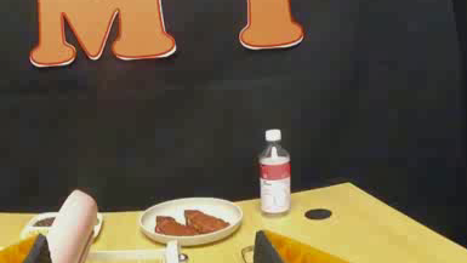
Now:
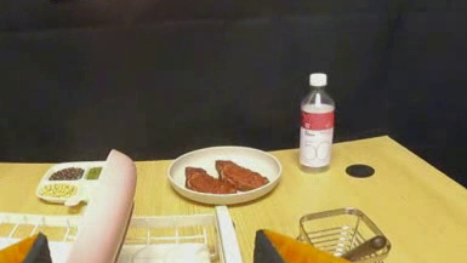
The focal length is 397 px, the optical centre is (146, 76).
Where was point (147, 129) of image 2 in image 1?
[120, 183]
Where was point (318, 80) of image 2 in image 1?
[273, 135]
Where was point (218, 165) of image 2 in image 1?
[186, 214]
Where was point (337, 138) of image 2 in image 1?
[297, 187]
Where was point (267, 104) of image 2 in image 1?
[230, 160]
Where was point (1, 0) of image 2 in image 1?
out of view
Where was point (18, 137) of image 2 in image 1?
[5, 191]
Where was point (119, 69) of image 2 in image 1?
[96, 129]
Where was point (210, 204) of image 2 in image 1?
[175, 247]
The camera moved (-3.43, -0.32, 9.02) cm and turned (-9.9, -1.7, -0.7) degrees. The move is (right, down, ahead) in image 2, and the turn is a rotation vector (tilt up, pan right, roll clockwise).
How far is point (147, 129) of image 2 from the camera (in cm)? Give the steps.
Same point in image 1: (120, 183)
Lens distortion: too large to triangulate
Estimated depth ≈ 88.0 cm
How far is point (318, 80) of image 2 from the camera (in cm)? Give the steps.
Same point in image 1: (273, 135)
Lens distortion: too large to triangulate
Estimated depth ≈ 64.3 cm
